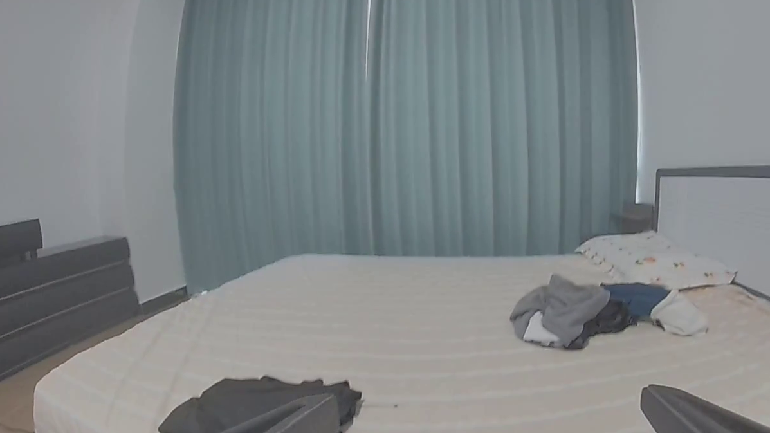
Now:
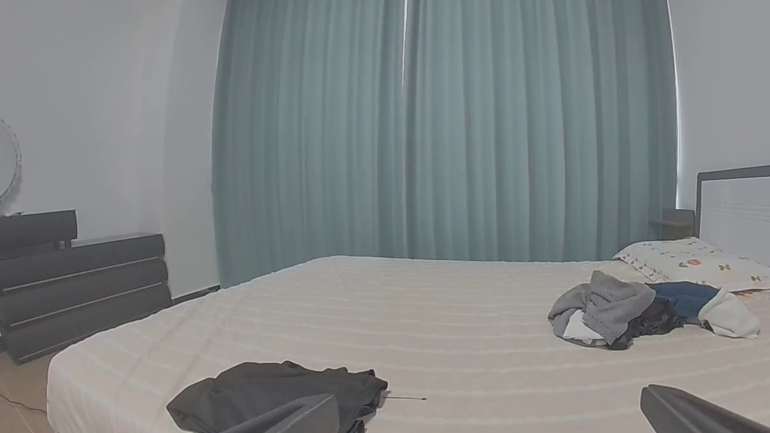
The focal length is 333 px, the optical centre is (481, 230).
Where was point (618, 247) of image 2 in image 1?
[579, 240]
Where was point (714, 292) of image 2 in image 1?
[665, 293]
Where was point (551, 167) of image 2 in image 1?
[514, 162]
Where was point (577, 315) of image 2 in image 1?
[536, 317]
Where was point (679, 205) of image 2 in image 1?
[639, 199]
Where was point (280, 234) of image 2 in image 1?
[245, 232]
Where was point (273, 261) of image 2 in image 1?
[240, 259]
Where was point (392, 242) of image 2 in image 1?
[357, 238]
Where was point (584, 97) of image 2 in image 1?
[547, 92]
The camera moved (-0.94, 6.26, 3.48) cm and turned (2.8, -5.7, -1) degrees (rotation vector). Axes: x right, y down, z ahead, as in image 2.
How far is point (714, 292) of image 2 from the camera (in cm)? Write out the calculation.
Match in image 1: (665, 293)
Lens distortion: too large to triangulate
Estimated depth ≈ 71.2 cm
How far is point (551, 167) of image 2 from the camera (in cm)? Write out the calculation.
Match in image 1: (514, 162)
Lens distortion: small
With the camera's turn undone = (514, 162) rotated by (-2.8, 5.7, 1) degrees = (549, 179)
Shift in y = 179 − 167 = 12 px
Pixels from centre = 179 − 230 = -51 px
Depth = (focal length × move down − pixels from centre × move ahead) ÷ shift = (333 × 6.26 − (-51) × 3.48) ÷ 12 = (2084.58 − (-177.48)) ÷ 12 = 2262.06 ÷ 12 = 188.5 cm
